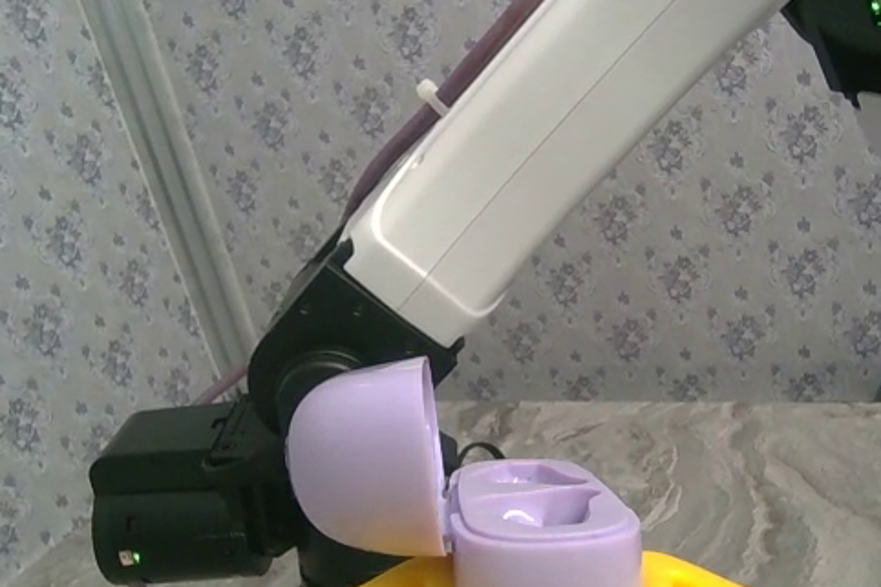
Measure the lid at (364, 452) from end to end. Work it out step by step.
Actual size ≈ 1.9 cm
Edges: (362, 369), (368, 549)
Size in pixels = √((368 − 362)² + (549 − 369)²) = 180 px
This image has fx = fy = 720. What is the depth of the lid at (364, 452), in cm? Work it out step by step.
Depth = focal length × actual size ÷ size in pixels = 720 × 1.9 ÷ 180 = 7.6 cm
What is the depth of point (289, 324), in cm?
24.4
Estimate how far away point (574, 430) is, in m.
0.668
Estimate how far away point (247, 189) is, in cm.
78.5
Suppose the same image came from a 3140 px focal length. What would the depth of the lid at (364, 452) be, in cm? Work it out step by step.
Depth = focal length × actual size ÷ size in pixels = 3140 × 1.9 ÷ 180 = 33.1 cm
